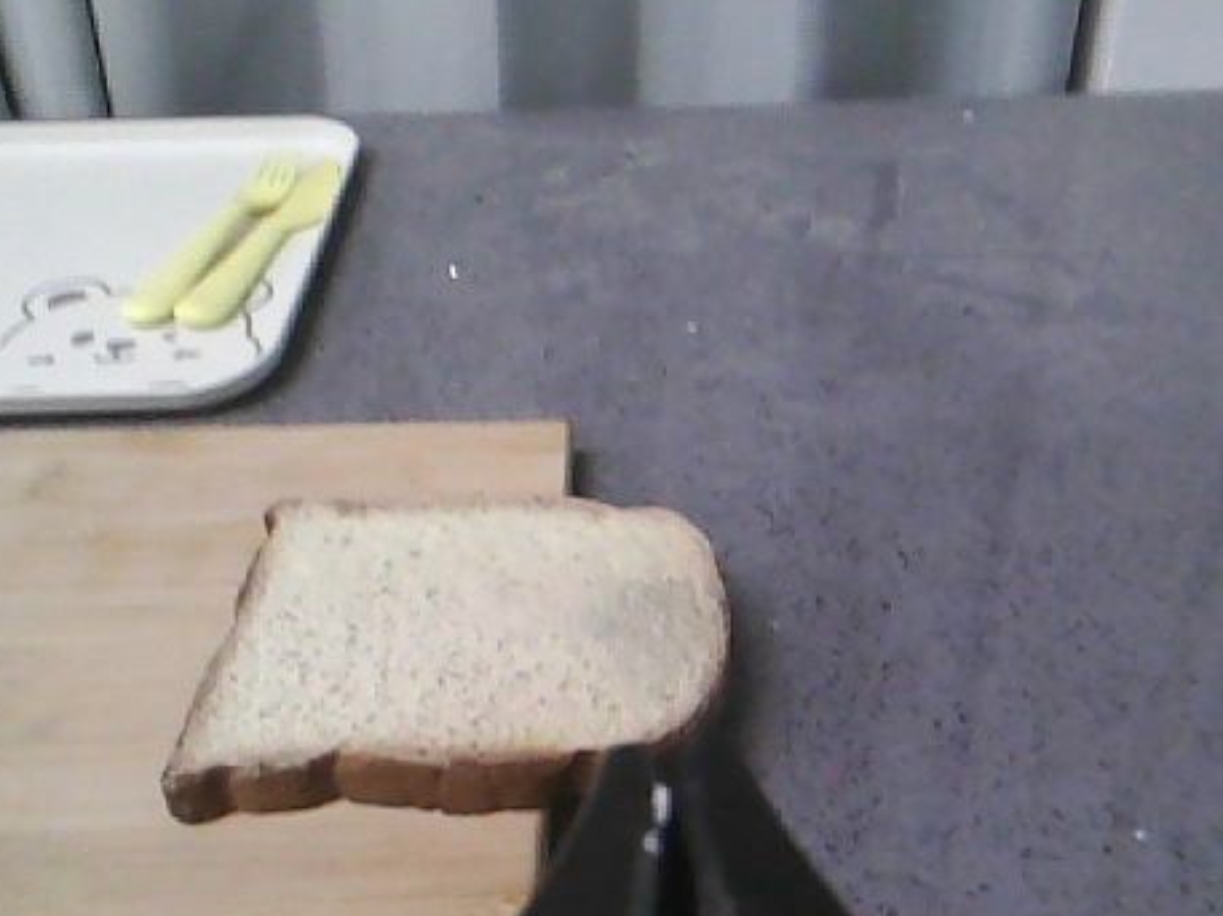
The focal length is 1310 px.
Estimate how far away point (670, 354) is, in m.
0.526
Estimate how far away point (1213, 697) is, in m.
0.377
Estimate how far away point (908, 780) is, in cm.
35.5
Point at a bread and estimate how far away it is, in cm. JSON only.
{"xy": [448, 657], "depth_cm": 35.0}
